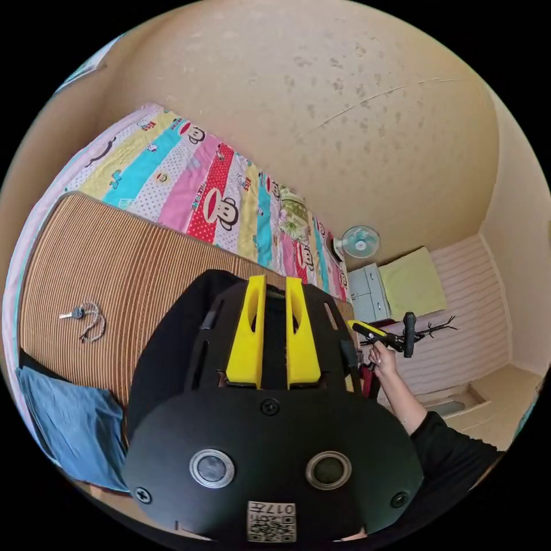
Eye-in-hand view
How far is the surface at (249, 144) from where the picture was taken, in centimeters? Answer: 97.2 cm
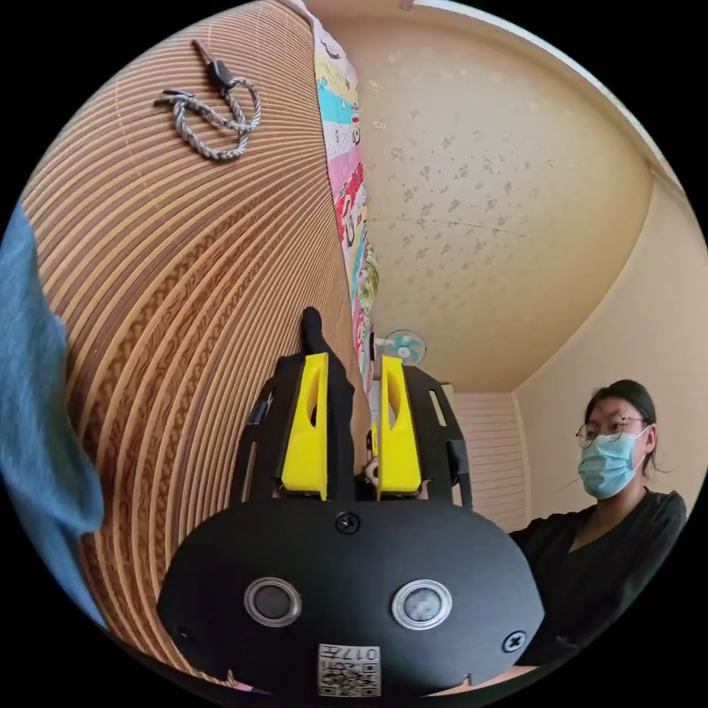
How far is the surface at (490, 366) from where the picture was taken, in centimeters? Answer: 287.8 cm
